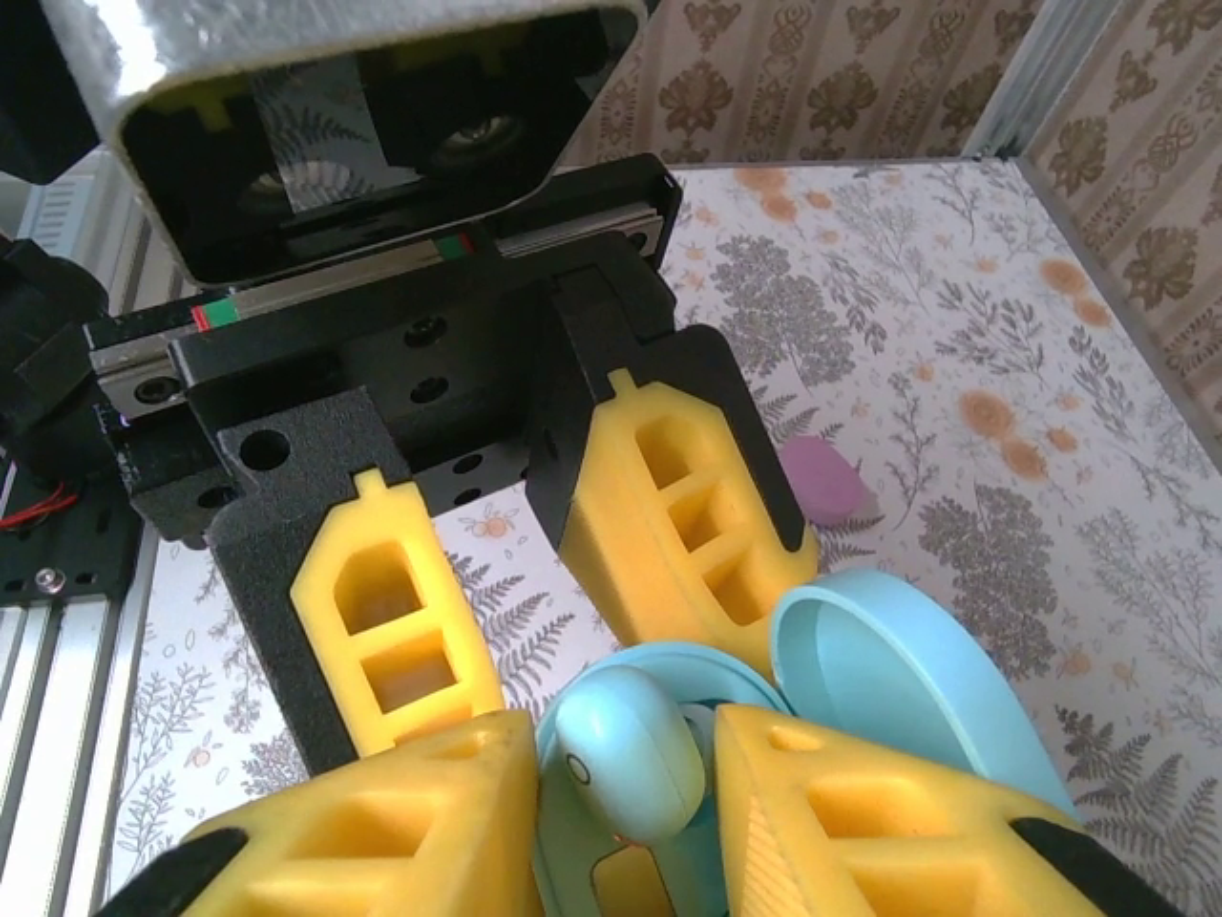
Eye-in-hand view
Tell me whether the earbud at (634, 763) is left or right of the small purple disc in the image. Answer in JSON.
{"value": "left"}
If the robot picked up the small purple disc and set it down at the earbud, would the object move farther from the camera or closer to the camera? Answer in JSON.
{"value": "closer"}
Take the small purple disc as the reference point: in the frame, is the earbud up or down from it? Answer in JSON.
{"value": "down"}
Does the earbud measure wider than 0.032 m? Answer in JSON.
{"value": false}
